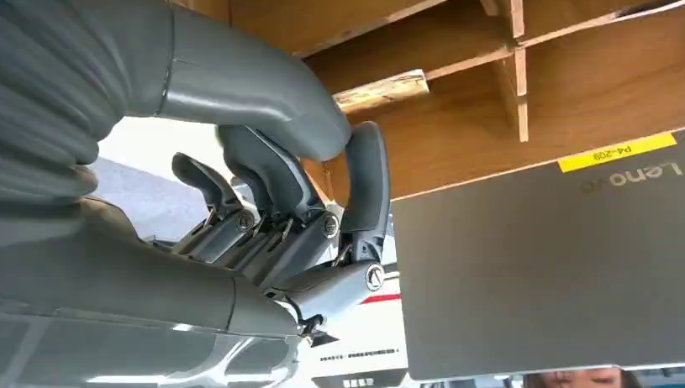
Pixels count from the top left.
### Depth ordering question: pixel (x=657, y=40) in front of pixel (x=518, y=74) relative to the camera?
No

### Depth ordering question: pixel (x=616, y=247) in front of pixel (x=329, y=74) relative to the camera?
No

### Depth ordering question: pixel (x=439, y=56) in front of pixel (x=561, y=215) relative to the camera?
Yes

### Please tell me the depth of pixel (x=510, y=222) as seen from the camera. Give it in cm. Round it.
About 28 cm from the camera.

### what is distance between pixel (x=616, y=247) and pixel (x=657, y=40)
Give it in cm. Round it.
Looks like 14 cm.

### Pixel (x=329, y=74) from pixel (x=561, y=215), distance in cm? Round it.
Roughly 21 cm.

